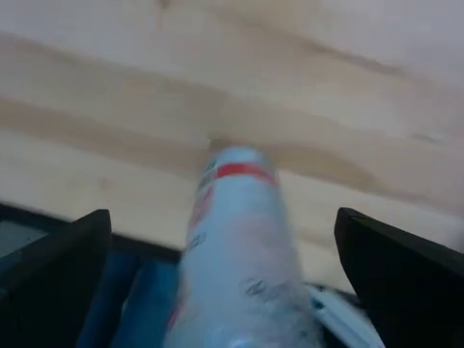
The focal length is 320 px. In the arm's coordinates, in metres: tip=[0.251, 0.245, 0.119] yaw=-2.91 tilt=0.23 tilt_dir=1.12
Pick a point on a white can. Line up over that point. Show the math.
White can: at (241, 253)
Spot straight below the gripper: (241, 109)
Error right in the image ~ 0.005 m
Error up in the image ~ -0.022 m
Image right, in the arm's axes = (cos(yaw), sin(yaw)) = (cos(-2.91), sin(-2.91)) = (-0.973, -0.230)
Image up, in the arm's axes = (-sin(yaw), cos(yaw)) = (0.230, -0.973)
Move = error right * image right + error up * image up = 0.005 * (-0.973, -0.230) + (-0.022) * (0.230, -0.973) = (-0.010, 0.020) m
New position = tip + move = (0.251, 0.245) + (-0.010, 0.020) = (0.241, 0.265) m
Length of the move = sqrt((-0.010)**2 + 0.020**2) = 0.022 m
Lined up already (within 0.02 m)? 0.022 >= 0.02, so no
